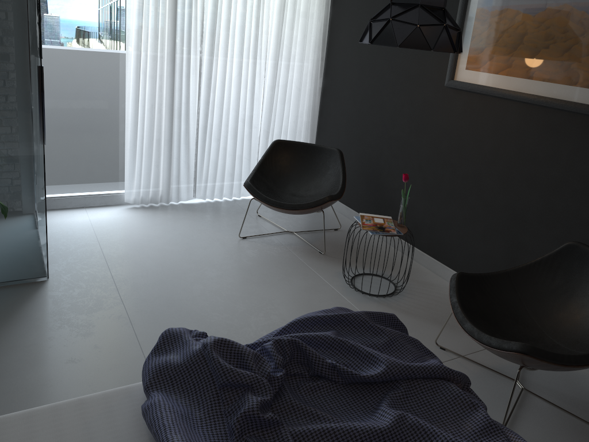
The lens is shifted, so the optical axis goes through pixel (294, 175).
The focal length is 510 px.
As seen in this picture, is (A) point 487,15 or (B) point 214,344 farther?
(A) point 487,15

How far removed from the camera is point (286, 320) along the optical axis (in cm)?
292

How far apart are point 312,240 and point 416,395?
2534mm

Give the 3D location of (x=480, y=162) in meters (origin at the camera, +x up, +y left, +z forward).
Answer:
(0.09, -1.22, 3.32)

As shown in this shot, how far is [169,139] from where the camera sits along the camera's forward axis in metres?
4.34

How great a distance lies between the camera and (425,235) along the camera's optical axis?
380 cm

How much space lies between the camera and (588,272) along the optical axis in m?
2.58

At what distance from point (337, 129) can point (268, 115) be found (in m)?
0.66

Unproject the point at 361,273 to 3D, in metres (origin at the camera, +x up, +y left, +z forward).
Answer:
(-0.69, -0.47, 3.57)

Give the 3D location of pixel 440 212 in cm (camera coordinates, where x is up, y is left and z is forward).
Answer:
(-26, -105, 365)

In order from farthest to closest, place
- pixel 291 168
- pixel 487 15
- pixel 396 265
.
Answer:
pixel 291 168, pixel 396 265, pixel 487 15

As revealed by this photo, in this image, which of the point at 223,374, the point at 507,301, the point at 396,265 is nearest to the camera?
the point at 223,374

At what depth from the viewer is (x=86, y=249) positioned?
139 inches

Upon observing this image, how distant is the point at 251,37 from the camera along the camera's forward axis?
14.7 feet

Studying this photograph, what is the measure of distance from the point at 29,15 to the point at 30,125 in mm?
581

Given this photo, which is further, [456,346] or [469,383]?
[456,346]

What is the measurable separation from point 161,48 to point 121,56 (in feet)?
1.06

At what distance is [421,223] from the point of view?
12.5 ft

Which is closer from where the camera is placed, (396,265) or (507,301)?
(507,301)

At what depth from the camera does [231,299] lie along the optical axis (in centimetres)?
308

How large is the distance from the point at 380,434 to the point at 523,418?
4.30 ft

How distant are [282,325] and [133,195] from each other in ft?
6.90

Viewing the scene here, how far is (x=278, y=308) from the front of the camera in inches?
120
